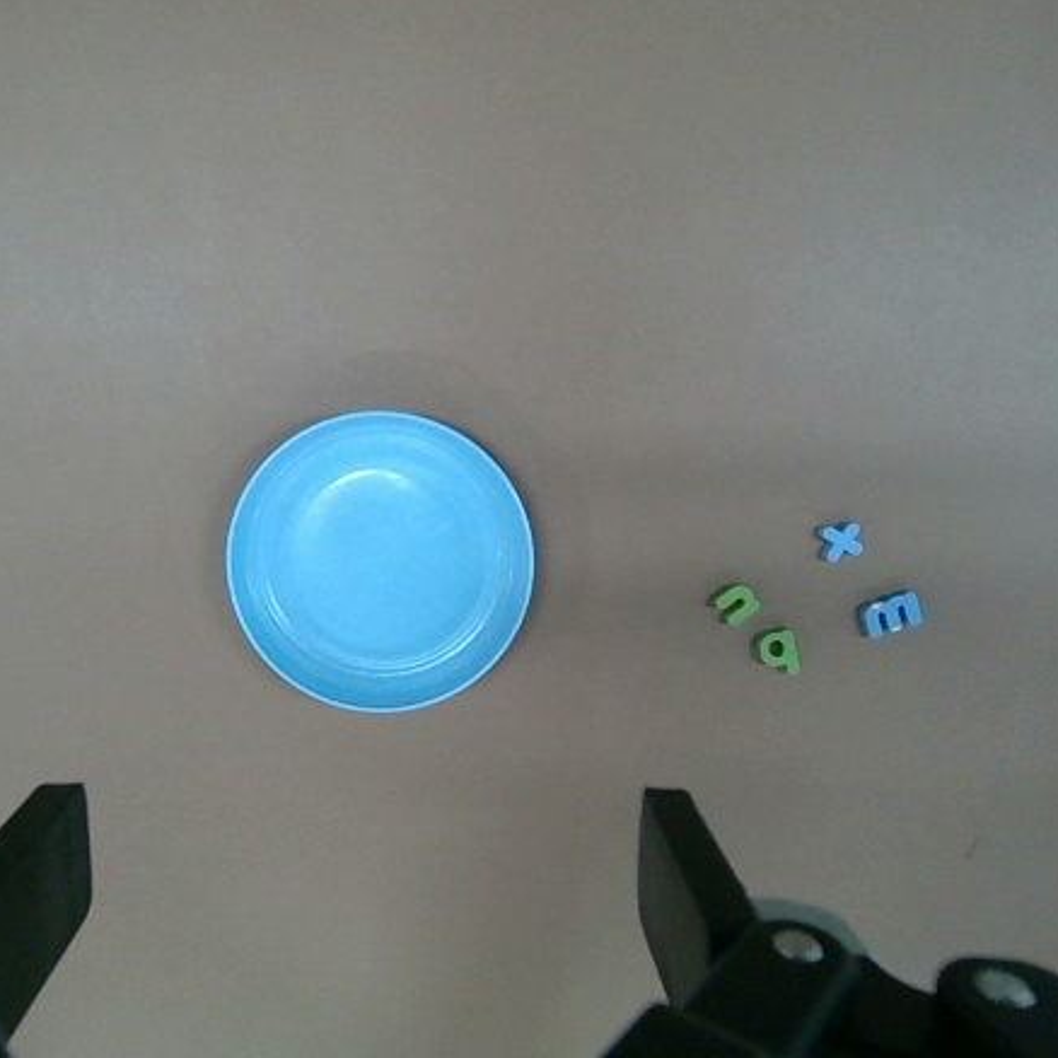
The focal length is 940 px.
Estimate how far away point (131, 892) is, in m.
0.664
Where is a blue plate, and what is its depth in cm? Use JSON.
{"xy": [380, 539], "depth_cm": 62.5}
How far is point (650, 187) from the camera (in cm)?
60.3
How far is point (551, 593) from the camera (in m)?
0.635
